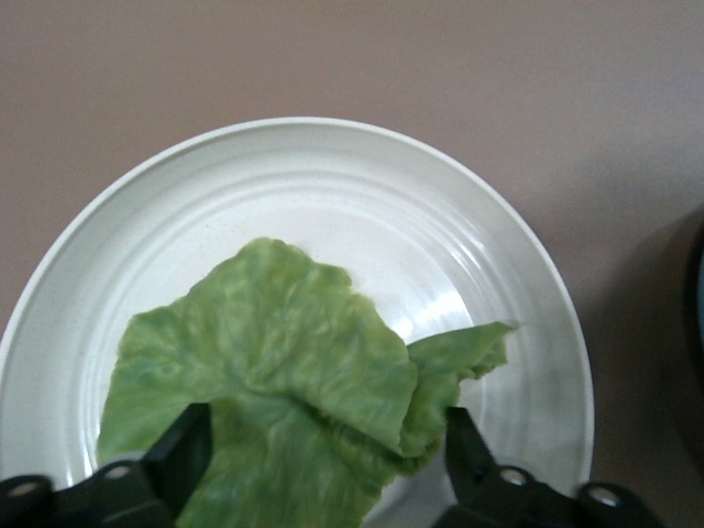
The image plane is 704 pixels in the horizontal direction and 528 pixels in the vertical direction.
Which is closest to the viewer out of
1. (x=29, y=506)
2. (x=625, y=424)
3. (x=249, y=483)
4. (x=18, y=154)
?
(x=29, y=506)

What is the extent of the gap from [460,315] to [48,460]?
0.526ft

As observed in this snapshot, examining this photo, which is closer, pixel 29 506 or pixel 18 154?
pixel 29 506

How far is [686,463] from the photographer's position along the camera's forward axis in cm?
16.3

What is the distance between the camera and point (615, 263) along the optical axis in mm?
189

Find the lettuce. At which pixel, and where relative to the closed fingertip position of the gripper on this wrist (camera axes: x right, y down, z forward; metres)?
[276, 364], offset (-0.019, -0.026, -0.004)

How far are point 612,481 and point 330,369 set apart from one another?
0.378 ft

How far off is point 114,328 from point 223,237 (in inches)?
2.19

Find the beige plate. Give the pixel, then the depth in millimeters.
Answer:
(330,175), 189 millimeters

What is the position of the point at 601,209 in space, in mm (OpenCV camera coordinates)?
(115, -28, 198)

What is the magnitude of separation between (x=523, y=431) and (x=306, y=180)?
0.135 metres

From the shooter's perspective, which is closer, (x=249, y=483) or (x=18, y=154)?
(x=249, y=483)

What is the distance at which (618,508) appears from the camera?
93mm

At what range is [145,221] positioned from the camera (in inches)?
6.77

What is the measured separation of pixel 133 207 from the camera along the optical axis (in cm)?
16.8

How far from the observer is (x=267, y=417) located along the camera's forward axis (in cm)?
15.2

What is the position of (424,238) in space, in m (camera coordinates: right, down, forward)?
(0.030, -0.013, 0.187)

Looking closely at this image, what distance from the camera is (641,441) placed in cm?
16.5

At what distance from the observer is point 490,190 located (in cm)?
18.1
